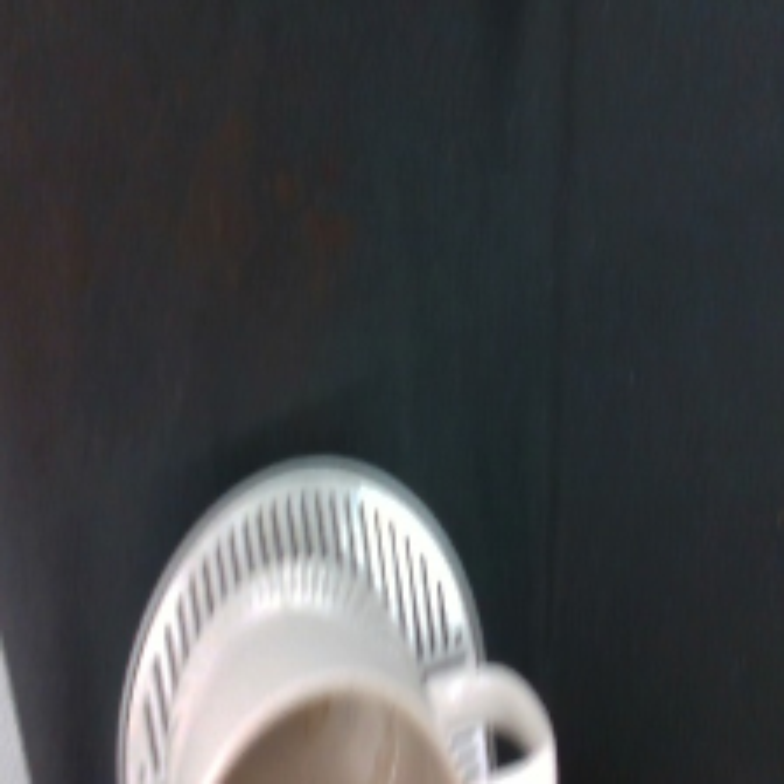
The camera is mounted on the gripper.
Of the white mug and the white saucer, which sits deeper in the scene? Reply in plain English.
Between the white saucer and the white mug, the one that lies farther from the camera is the white saucer.
